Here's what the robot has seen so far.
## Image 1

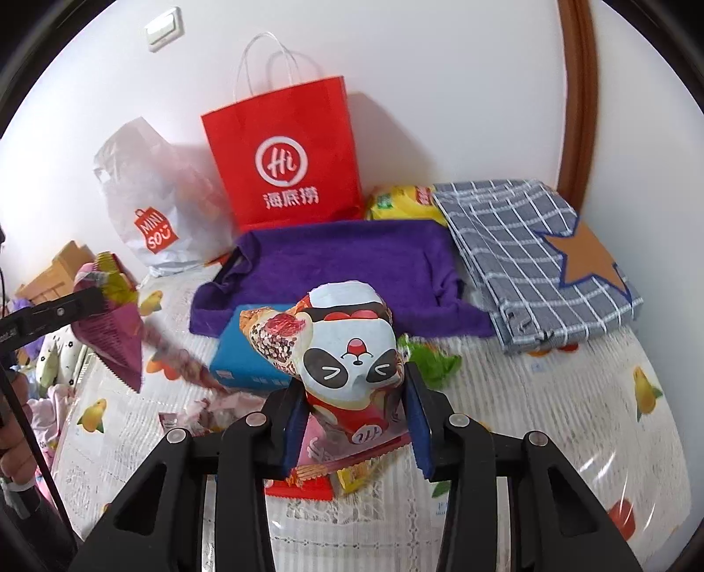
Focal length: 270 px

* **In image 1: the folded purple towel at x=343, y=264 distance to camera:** 15.8 in
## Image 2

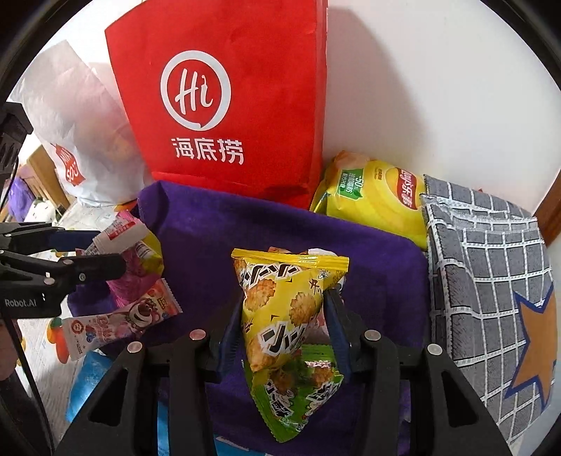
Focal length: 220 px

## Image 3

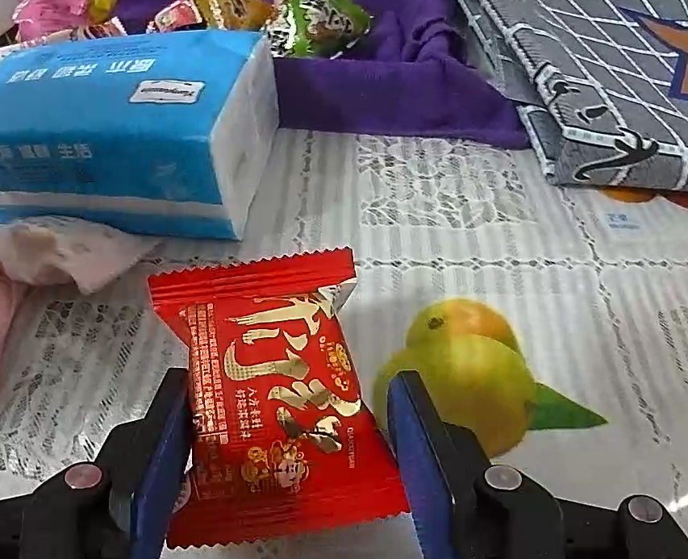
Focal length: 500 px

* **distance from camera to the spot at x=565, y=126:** 7.5 in
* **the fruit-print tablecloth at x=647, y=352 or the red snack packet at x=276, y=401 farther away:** the fruit-print tablecloth
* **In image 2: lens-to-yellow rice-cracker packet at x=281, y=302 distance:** 3.7 in
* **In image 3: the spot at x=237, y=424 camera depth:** 3.9 in
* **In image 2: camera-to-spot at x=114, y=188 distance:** 9.9 in
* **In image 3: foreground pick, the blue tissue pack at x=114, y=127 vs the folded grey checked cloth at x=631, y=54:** the blue tissue pack
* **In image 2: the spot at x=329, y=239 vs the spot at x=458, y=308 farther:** the spot at x=329, y=239
